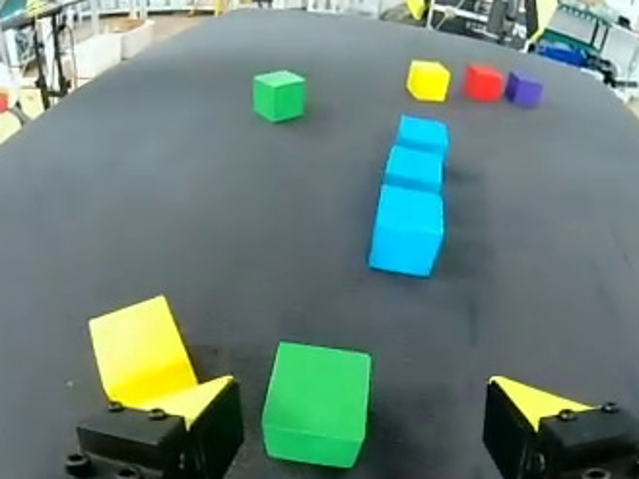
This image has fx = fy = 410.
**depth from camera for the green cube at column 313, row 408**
It's about 4.2 inches away.

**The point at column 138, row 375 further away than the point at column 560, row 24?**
nope

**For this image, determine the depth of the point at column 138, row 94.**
Estimated at 13.6 inches.

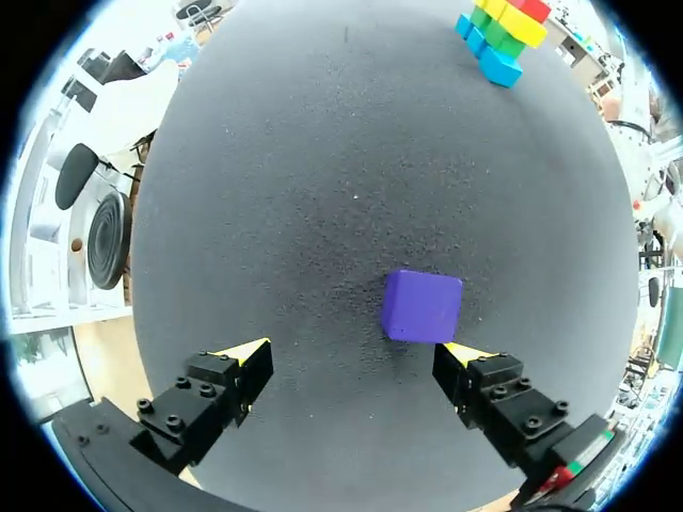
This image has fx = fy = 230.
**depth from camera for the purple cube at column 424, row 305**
It's about 3.7 inches away.

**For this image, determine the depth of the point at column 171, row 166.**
Estimated at 5.0 inches.

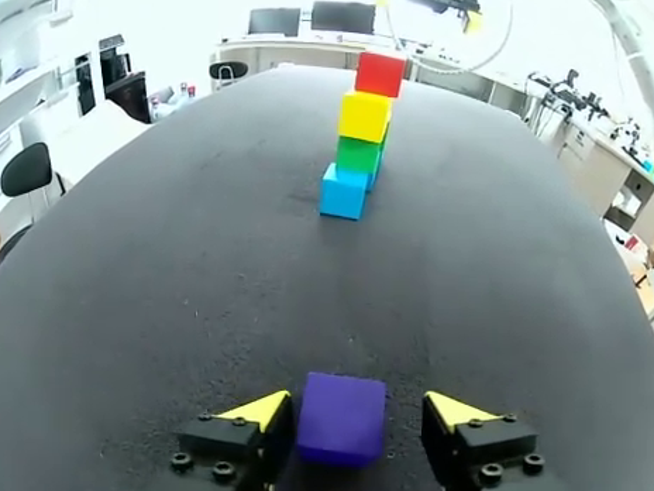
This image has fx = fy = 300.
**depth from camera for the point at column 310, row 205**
It's about 9.3 inches away.

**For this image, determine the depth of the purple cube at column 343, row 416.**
Estimated at 3.6 inches.

